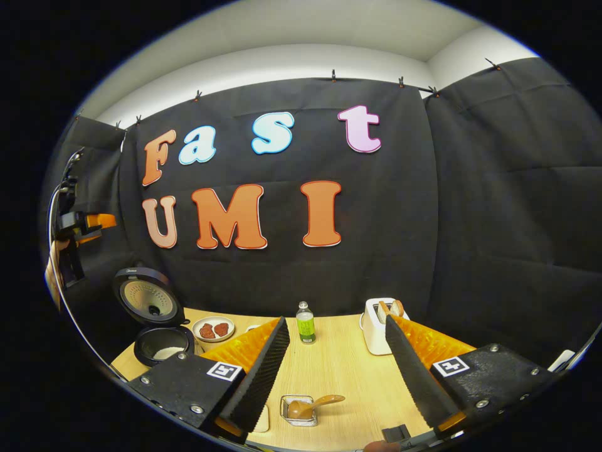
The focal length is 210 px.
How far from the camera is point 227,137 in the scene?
0.823 m

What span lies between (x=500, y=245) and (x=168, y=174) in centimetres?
153.8

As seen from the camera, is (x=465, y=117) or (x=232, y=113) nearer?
(x=465, y=117)

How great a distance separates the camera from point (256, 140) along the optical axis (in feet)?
2.663

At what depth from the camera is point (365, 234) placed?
813mm

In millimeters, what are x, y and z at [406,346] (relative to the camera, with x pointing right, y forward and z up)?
(58, 85, -82)

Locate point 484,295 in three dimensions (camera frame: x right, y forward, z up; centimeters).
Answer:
(69.5, 48.1, -31.2)

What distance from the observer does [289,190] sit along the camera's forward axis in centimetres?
82.5

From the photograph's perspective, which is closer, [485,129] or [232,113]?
[485,129]

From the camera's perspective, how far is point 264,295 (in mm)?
892

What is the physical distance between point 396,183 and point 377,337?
0.693 m

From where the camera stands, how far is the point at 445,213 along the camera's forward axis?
0.751m

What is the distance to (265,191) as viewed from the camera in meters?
0.834

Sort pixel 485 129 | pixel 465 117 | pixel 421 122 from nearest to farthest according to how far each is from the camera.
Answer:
pixel 485 129 < pixel 465 117 < pixel 421 122

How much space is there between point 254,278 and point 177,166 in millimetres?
763

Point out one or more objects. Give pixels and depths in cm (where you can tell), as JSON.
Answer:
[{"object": "white cap", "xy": [303, 305], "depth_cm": 63.4}, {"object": "small clear square chopstick holder", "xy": [300, 410]}, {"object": "light wooden table", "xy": [343, 370], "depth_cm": 45.3}, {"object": "dark round rice cooker", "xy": [163, 345]}]

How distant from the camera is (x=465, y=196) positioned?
0.623 meters

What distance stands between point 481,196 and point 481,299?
47.3 cm
